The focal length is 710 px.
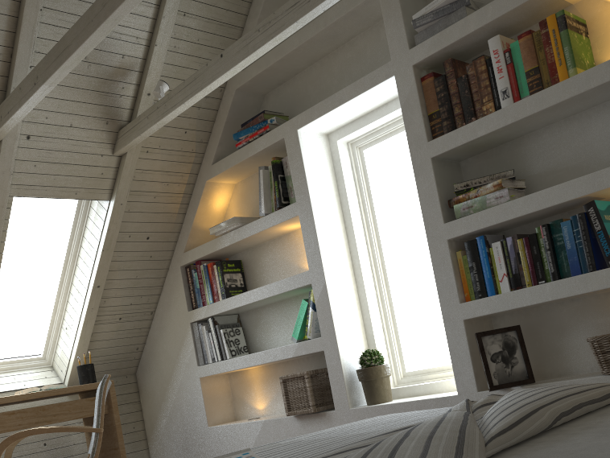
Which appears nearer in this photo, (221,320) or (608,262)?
(608,262)

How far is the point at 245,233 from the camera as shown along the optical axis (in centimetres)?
369

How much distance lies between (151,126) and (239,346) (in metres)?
1.29

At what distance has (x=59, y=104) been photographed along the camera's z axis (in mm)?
3294

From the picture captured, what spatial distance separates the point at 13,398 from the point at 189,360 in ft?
3.27

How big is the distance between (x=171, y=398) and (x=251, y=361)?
2.70 feet

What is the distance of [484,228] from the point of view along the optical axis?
105 inches

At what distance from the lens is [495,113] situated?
2.65 metres

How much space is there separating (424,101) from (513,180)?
51cm

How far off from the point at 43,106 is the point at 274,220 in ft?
3.77

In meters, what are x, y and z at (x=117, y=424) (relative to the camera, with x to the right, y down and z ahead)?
(-1.01, 1.05, 3.73)

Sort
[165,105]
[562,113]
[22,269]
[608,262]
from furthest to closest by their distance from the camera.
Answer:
[22,269]
[165,105]
[562,113]
[608,262]

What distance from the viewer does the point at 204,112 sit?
3.80 meters

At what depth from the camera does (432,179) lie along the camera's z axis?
9.33ft

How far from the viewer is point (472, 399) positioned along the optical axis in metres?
2.68

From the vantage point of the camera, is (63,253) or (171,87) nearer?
(171,87)

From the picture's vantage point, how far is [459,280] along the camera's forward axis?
2771 mm

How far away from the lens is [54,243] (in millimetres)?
3943

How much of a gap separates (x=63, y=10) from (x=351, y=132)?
4.39 ft

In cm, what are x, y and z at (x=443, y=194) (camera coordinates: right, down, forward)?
(55, -13, 285)

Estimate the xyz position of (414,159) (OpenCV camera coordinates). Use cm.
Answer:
(44, -27, 291)

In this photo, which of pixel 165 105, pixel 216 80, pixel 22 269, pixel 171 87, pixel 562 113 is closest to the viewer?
pixel 562 113

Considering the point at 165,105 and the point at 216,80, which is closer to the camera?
the point at 216,80
